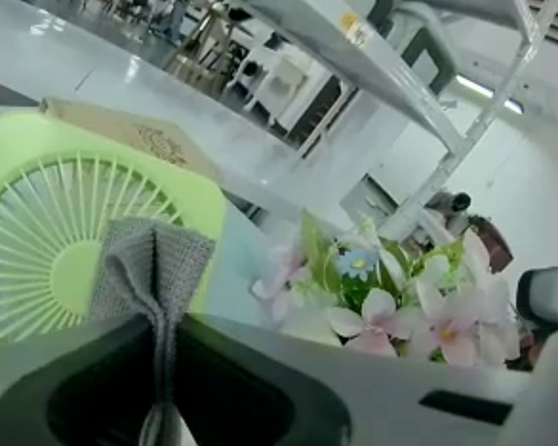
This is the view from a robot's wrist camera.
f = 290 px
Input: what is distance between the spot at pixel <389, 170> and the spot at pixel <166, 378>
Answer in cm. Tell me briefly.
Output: Going straight from the spot at pixel <389, 170> to the spot at pixel <166, 378> covers 535.0 centimetres.
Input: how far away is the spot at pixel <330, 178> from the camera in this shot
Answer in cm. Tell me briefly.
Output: Seen from the camera, the spot at pixel <330, 178> lies at a depth of 133.4 centimetres.
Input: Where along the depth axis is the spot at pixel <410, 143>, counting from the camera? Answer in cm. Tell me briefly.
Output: The spot at pixel <410, 143> lies at roughly 483.2 centimetres from the camera.
